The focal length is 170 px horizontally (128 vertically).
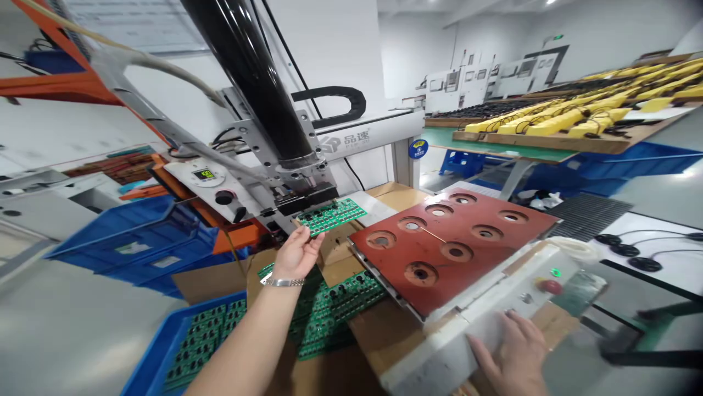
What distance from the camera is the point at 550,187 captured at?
59.27 inches

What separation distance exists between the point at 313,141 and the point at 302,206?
0.15 meters

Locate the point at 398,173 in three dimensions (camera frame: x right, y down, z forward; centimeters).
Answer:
(17.8, -13.9, 69.7)

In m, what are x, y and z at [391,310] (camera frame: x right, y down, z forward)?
(0.068, 0.269, 0.313)

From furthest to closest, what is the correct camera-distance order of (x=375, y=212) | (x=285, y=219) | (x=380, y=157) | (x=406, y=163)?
(x=380, y=157)
(x=406, y=163)
(x=375, y=212)
(x=285, y=219)

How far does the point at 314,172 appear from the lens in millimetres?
266

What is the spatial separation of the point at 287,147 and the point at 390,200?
44.6 centimetres

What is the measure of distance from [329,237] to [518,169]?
44.28 inches

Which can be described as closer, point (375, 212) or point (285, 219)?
point (285, 219)

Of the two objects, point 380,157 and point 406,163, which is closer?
point 406,163

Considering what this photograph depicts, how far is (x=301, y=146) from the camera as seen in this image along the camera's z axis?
0.25 metres

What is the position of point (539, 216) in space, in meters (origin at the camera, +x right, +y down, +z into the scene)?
(0.357, 0.044, 0.329)

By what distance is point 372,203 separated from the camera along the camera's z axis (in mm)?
590

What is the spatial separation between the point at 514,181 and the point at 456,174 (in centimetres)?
119.7

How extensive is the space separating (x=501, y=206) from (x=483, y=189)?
1340mm

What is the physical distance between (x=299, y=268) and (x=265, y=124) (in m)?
0.29

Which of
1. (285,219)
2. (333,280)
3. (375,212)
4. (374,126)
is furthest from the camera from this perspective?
(375,212)

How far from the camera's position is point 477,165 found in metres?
2.01

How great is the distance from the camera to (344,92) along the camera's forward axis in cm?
41.0

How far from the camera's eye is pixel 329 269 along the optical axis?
0.41m

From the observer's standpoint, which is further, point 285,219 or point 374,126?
point 285,219

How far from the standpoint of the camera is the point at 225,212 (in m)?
0.39

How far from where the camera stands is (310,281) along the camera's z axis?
48.1 cm
